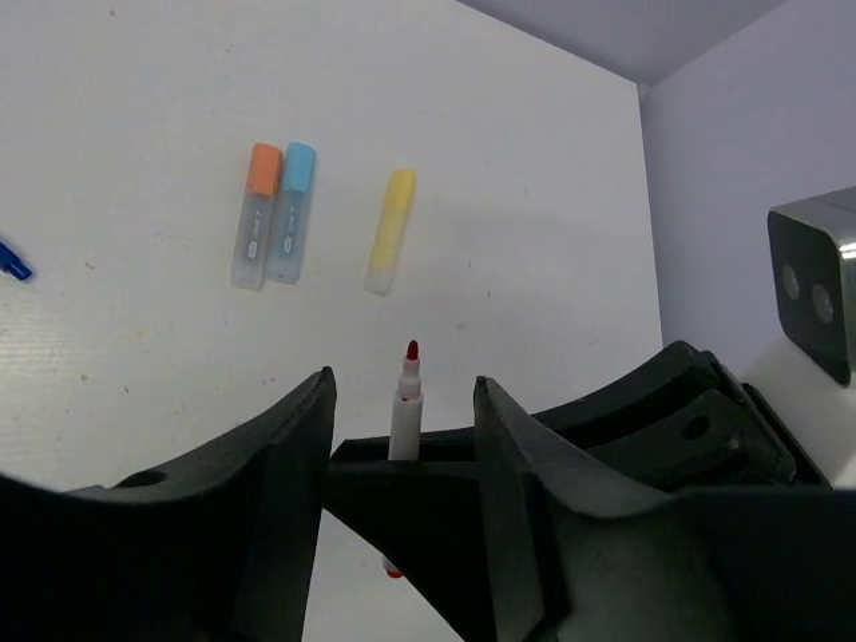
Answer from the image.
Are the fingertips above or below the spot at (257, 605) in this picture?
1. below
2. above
2

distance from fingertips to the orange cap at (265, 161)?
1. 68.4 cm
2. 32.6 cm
2

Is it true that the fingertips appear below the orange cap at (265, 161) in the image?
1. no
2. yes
2

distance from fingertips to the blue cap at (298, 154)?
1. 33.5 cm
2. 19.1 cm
1

